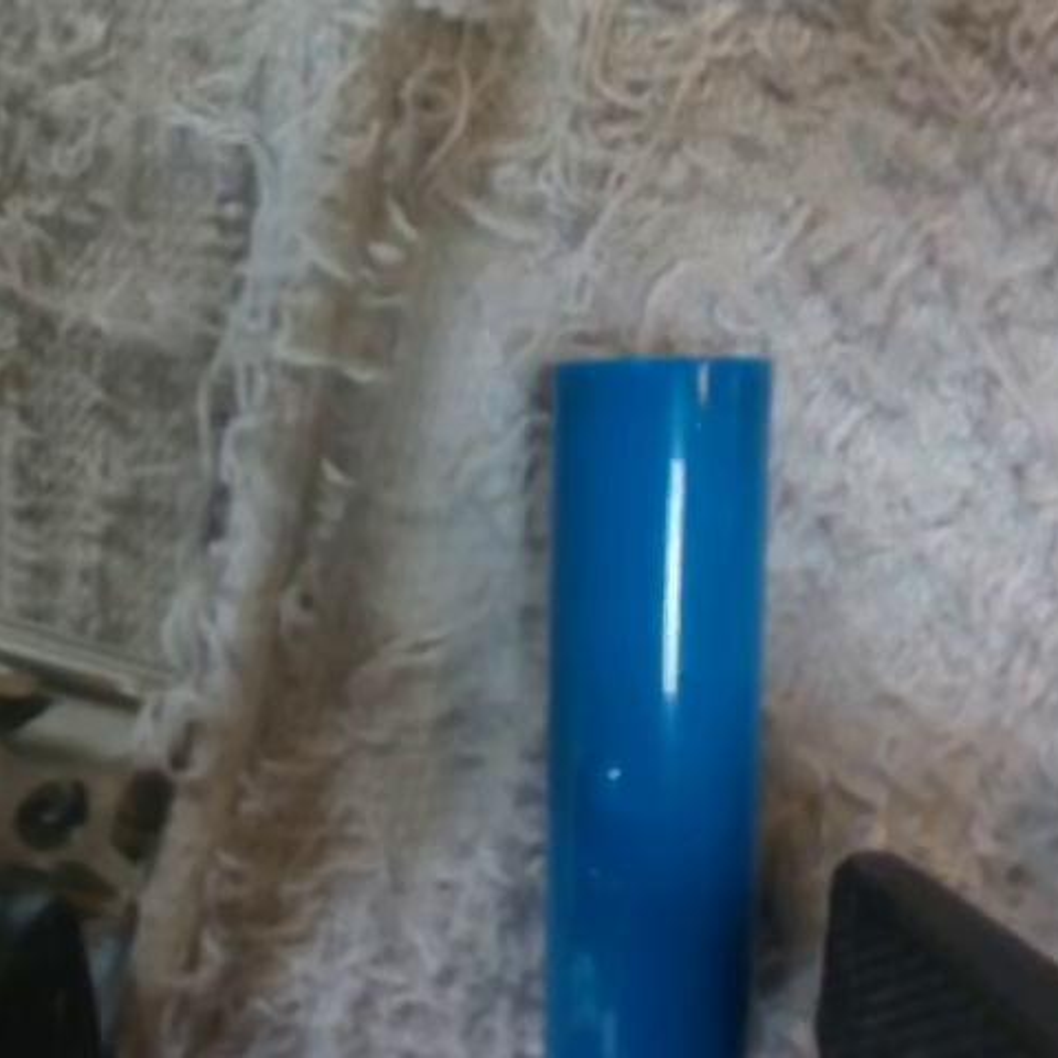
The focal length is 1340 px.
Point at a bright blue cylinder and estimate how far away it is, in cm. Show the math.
Position in the image: (660, 439)
Opposite edges: (551, 707), (759, 710)
Size in the image = √((759 − 551)² + (710 − 707)²) = 208 px
True size ≈ 1.7 cm
Depth = focal length × true size ÷ size in the image = 1340 × 1.7 ÷ 208 = 11.0 cm
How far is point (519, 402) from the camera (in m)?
0.120
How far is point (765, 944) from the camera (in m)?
0.127
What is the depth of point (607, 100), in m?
0.117
